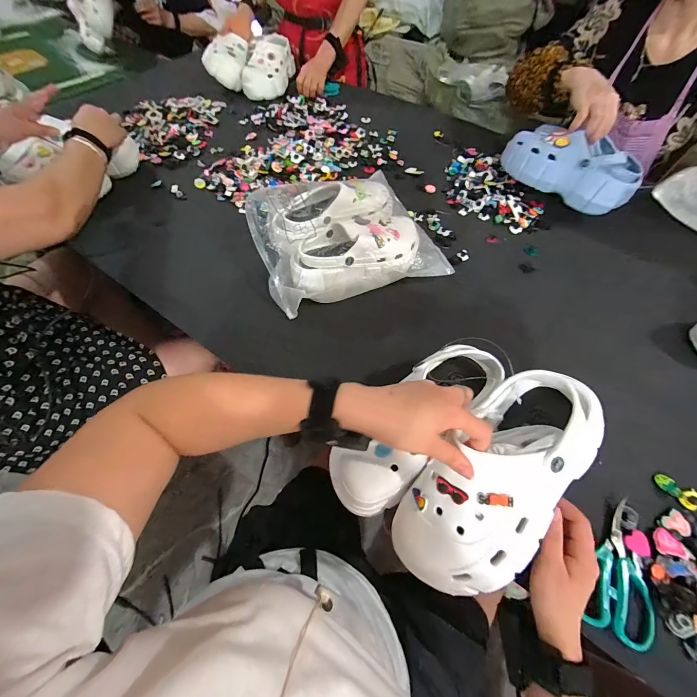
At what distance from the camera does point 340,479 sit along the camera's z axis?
36.2 cm

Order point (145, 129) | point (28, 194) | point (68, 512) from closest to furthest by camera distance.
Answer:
point (68, 512), point (28, 194), point (145, 129)

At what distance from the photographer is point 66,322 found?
71.3cm

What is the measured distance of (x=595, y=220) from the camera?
0.726 metres

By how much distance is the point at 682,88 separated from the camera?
0.741 meters

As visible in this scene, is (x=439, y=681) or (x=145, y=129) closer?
(x=439, y=681)

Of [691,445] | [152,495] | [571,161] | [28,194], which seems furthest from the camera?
[571,161]

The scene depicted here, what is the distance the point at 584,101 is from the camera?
62.5cm

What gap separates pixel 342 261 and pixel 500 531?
42.5 cm

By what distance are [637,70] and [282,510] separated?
1.288 metres

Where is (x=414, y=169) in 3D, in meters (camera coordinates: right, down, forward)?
(0.168, -0.455, 0.787)

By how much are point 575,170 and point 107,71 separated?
1.802 m

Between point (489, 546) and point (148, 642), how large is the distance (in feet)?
0.909

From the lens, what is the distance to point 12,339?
56.6 centimetres

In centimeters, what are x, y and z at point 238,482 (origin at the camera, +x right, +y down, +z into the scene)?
(-40.4, 49.3, 113.3)

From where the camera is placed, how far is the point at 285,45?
99.0 cm

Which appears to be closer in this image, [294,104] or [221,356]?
[221,356]

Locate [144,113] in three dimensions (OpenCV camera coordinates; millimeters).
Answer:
(-589, -678, 894)

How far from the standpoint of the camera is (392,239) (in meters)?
0.545

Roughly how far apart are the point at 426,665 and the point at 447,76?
4.995ft

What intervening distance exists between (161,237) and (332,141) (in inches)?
20.25

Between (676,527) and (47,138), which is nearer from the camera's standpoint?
(676,527)

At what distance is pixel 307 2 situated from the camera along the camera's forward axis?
92.6 centimetres
